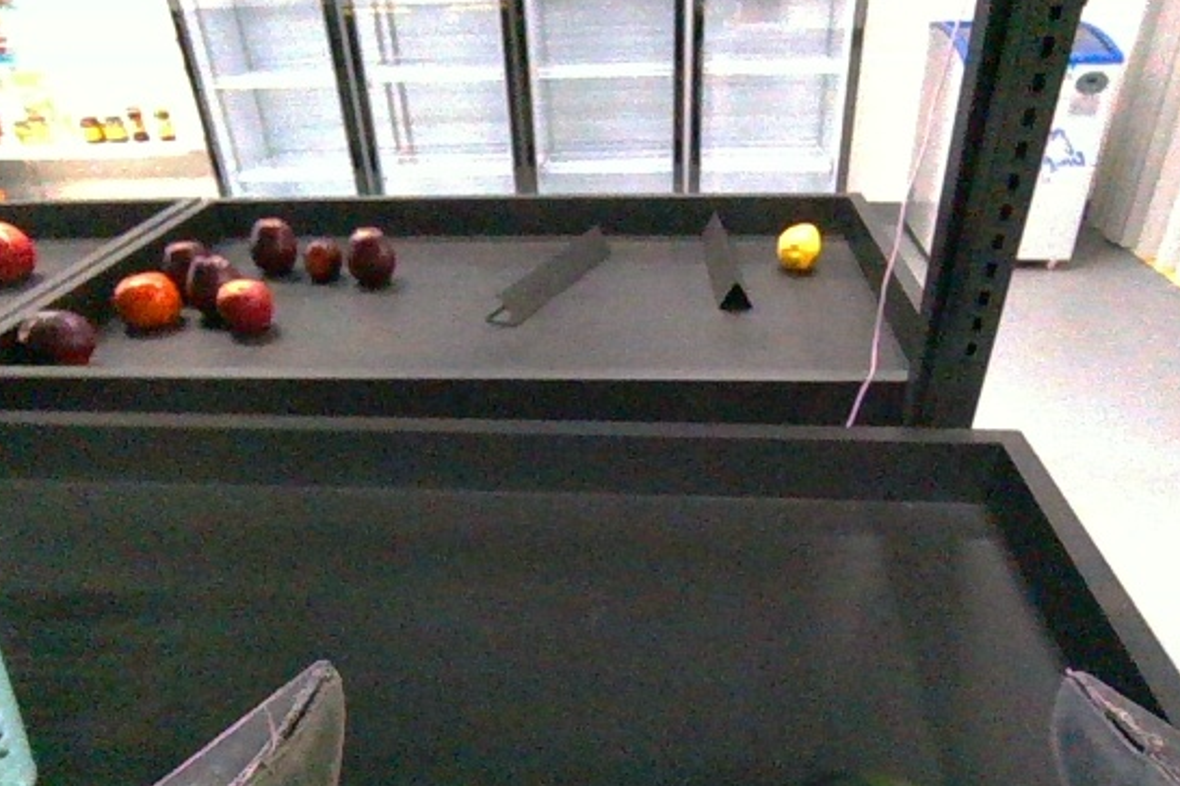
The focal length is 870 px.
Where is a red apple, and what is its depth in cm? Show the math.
Pixel: (243, 302)
Edge pixels: (217, 307), (273, 307)
Size in the image = 273 − 217 = 56 px
Real size ≈ 7.5 cm
Depth = focal length × real size ÷ size in the image = 870 × 7.5 ÷ 56 = 116.5 cm
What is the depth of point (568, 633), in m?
0.694
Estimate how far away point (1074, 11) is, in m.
0.625
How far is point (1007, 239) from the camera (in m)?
0.732
